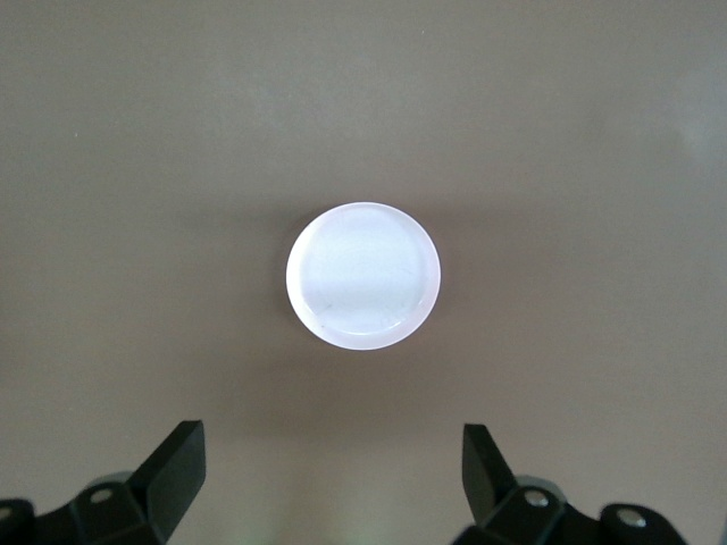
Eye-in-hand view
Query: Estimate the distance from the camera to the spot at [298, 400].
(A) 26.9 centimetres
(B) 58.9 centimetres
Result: (B) 58.9 centimetres
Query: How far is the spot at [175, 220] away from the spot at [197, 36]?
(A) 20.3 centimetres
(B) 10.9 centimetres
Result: (A) 20.3 centimetres
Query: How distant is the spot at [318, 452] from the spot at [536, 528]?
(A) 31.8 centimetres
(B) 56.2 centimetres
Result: (B) 56.2 centimetres
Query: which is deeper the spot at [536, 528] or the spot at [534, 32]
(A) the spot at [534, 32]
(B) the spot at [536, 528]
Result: (A) the spot at [534, 32]
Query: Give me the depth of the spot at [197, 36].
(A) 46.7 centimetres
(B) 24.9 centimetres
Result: (A) 46.7 centimetres
